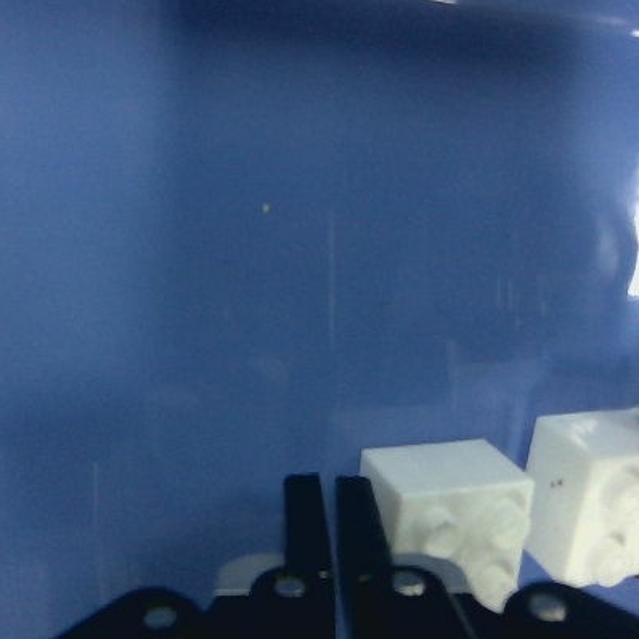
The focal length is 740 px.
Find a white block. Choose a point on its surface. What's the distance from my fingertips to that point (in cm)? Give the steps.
Where the fingertips would meet: pixel (328, 522), depth ~ 16.0 cm
White block: pixel (617, 490), depth ~ 15.9 cm
Forward = object depth - fingertip depth = 15.9 - 16.0 = -0.1 cm
Right of the fingertips ~ 6.2 cm
Down from the fingertips ~ -0.7 cm
Total distance = sqrt(forward**2 + right**2 + down**2) = sqrt((-0.1)**2 + 6.2**2 + (-0.7)**2) = 6.2 cm
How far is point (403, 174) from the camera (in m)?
0.151
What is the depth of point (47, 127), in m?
0.127
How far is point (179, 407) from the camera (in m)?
0.148
